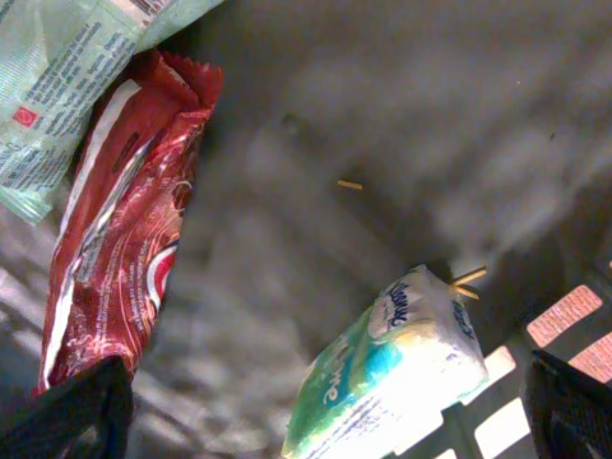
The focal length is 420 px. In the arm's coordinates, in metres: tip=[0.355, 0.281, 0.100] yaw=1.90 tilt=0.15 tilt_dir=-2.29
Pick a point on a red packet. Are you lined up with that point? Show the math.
Red packet: pixel (111, 255)
Where the gripper would land: (340, 249)
Gap right in the image: about -0.084 m
Gap up in the image: about 0.004 m
Image right, in the arm's axes = (cos(yaw), sin(yaw)) = (cos(1.90), sin(1.90)) = (-0.323, 0.946)
Image up, in the arm's axes = (-sin(yaw), cos(yaw)) = (-0.946, -0.323)
Move = gap right * image right + gap up * image up = -0.084 * (-0.323, 0.946) + 0.004 * (-0.946, -0.323) = (0.023, -0.081) m
Target = tip + move = (0.355, 0.281) + (0.023, -0.081) = (0.378, 0.200) m
Distance to move = sqrt(0.023^2 + (-0.081)^2) = 0.084 m
Lined up (within 0.02 m)? 0.084 >= 0.02, so no
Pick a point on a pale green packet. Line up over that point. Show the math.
Pale green packet: pixel (23, 88)
Where the gripper would land: (340, 249)
Gap right in the image: about -0.092 m
Gap up in the image: about 0.063 m
Image right, in the arm's axes = (cos(yaw), sin(yaw)) = (cos(1.90), sin(1.90)) = (-0.323, 0.946)
Image up, in the arm's axes = (-sin(yaw), cos(yaw)) = (-0.946, -0.323)
Move = gap right * image right + gap up * image up = -0.092 * (-0.323, 0.946) + 0.063 * (-0.946, -0.323) = (-0.030, -0.107) m
Target = tip + move = (0.355, 0.281) + (-0.030, -0.107) = (0.325, 0.174) m
Distance to move = sqrt((-0.030)^2 + (-0.107)^2) = 0.111 m
Lined up before moving (within 0.02 m)? 0.111 >= 0.02, so no
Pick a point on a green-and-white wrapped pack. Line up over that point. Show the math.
Green-and-white wrapped pack: pixel (392, 370)
Where the gripper would land: (340, 249)
Gap right in the image: about 0.019 m
Gap up in the image: about -0.019 m
Image right, in the arm's axes = (cos(yaw), sin(yaw)) = (cos(1.90), sin(1.90)) = (-0.323, 0.946)
Image up, in the arm's axes = (-sin(yaw), cos(yaw)) = (-0.946, -0.323)
Move = gap right * image right + gap up * image up = 0.019 * (-0.323, 0.946) + (-0.019) * (-0.946, -0.323) = (0.012, 0.024) m
Target = tip + move = (0.355, 0.281) + (0.012, 0.024) = (0.367, 0.305) m
Distance to move = sqrt(0.012^2 + 0.024^2) = 0.027 m
Lined up before moving (within 0.02 m)? 0.027 >= 0.02, so no
